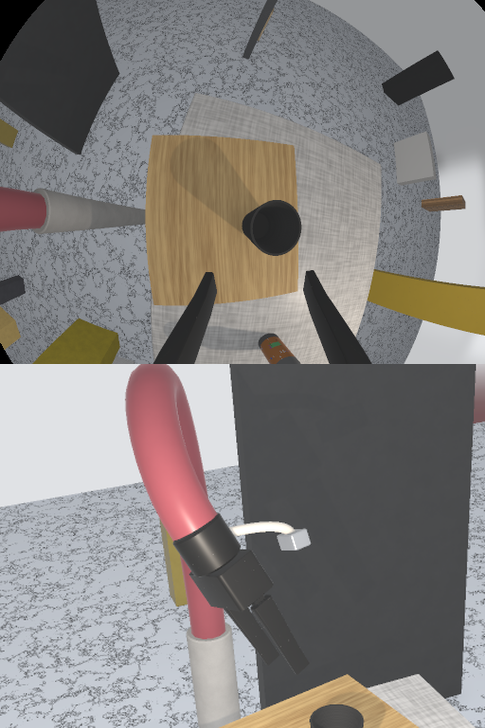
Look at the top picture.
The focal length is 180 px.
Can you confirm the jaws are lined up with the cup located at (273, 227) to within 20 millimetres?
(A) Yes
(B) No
(B)
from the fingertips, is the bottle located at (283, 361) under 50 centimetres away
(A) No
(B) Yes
(B)
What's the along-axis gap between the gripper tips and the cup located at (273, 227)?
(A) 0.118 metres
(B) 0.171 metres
(B)
